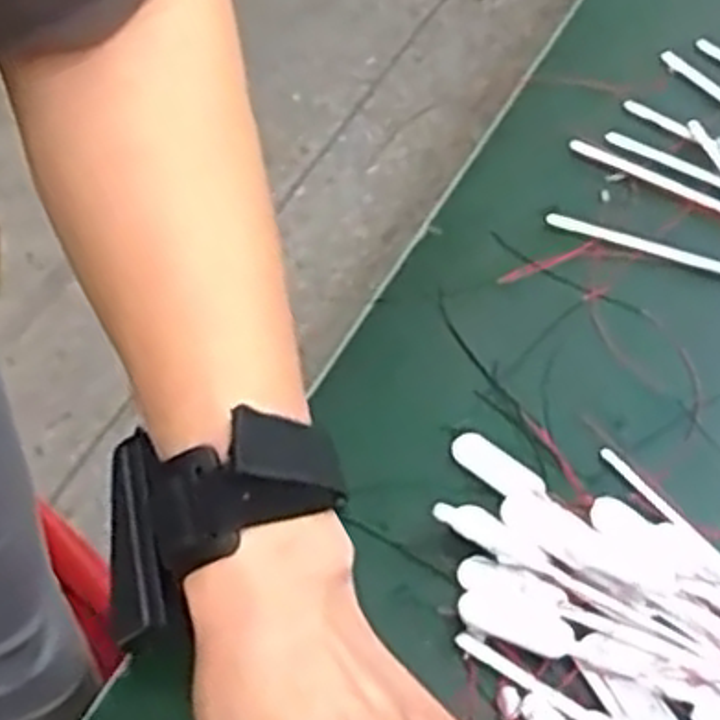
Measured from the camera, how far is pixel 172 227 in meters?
0.35

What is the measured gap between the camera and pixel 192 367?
343 mm

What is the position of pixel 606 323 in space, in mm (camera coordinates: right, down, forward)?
(115, -17, 499)

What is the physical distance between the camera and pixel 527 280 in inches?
20.42

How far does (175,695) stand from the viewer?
40.7cm

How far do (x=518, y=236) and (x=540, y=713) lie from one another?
241 mm

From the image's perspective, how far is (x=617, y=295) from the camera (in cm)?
51.1

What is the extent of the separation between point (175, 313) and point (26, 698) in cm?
54.9

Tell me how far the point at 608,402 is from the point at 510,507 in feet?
0.23

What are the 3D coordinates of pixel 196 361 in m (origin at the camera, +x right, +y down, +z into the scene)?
(-0.050, 0.001, 0.343)

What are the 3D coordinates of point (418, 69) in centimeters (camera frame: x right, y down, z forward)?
(9.1, -43.4, 165.0)

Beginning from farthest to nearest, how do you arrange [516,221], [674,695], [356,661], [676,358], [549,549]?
[516,221]
[676,358]
[549,549]
[674,695]
[356,661]

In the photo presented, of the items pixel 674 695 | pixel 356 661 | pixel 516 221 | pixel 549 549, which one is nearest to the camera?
pixel 356 661

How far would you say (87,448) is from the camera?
1.32 m

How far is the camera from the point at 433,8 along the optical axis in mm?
1738

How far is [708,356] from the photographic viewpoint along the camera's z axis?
18.96 inches

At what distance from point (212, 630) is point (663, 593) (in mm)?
172

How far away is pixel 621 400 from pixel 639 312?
0.06m

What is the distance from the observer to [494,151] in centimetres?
56.7

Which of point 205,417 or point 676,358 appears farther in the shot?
point 676,358

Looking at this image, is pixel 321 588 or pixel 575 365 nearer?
pixel 321 588

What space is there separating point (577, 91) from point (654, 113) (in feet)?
0.15
